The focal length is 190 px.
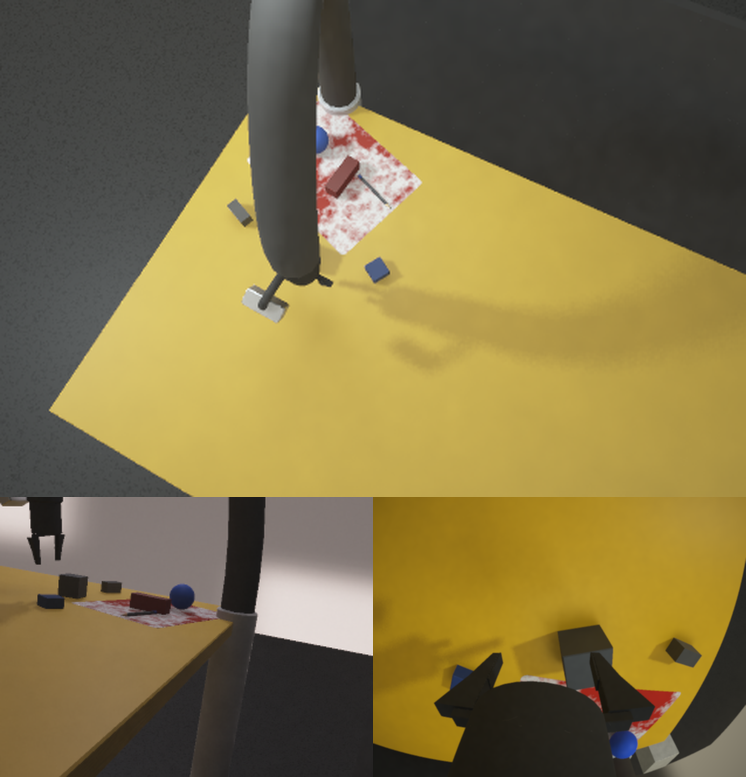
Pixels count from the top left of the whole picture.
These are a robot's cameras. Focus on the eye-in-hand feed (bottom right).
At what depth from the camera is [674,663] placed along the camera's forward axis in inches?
9.78

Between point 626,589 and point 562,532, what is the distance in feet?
0.28

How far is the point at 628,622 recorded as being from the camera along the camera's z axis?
0.665 feet

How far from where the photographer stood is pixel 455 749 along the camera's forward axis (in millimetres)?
325

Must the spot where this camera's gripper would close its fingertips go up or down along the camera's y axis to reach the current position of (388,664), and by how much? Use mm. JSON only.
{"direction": "down", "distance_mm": 25}

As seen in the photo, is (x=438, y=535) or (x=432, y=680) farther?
(x=432, y=680)

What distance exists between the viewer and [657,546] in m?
0.16

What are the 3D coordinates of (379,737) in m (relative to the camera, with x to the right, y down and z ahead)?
(-0.518, 0.289, 0.315)

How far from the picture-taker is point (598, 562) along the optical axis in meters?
0.17

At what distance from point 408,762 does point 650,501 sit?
1194mm

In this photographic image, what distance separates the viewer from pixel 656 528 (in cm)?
15.0

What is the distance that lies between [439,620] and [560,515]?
159mm

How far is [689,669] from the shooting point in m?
0.26

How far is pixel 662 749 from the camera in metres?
1.45

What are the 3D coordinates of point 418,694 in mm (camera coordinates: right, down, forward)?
(-219, 88, 230)

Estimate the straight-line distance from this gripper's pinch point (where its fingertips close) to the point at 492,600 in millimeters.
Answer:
86

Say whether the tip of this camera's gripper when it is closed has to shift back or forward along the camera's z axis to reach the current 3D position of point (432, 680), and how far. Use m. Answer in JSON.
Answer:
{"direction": "forward", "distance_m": 0.088}

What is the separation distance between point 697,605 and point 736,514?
0.486 feet

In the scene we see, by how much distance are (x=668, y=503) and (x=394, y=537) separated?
278mm

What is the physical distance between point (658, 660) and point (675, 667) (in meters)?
0.05

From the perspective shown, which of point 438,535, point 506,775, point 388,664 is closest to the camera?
point 506,775

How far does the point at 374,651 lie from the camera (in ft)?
0.60

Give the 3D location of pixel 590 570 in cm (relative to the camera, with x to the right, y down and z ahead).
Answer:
(2.9, -6.2, 16.9)

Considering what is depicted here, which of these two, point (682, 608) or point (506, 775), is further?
point (682, 608)

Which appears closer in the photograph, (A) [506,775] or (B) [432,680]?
(A) [506,775]

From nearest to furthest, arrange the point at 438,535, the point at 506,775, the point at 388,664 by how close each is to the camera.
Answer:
the point at 506,775
the point at 438,535
the point at 388,664

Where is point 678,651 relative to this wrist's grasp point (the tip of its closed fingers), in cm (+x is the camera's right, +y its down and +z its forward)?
(16.1, 0.4, 7.8)
